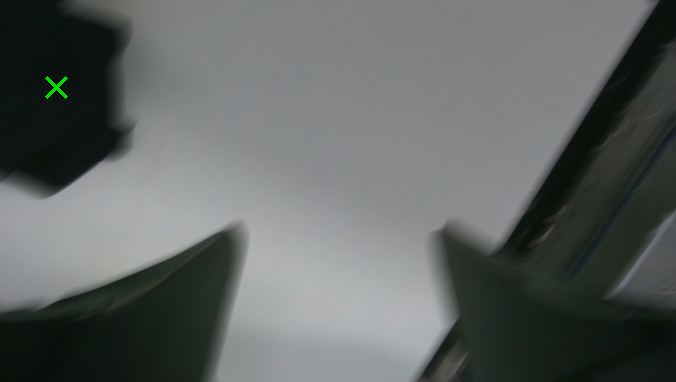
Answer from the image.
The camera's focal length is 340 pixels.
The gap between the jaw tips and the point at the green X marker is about 0.201m.
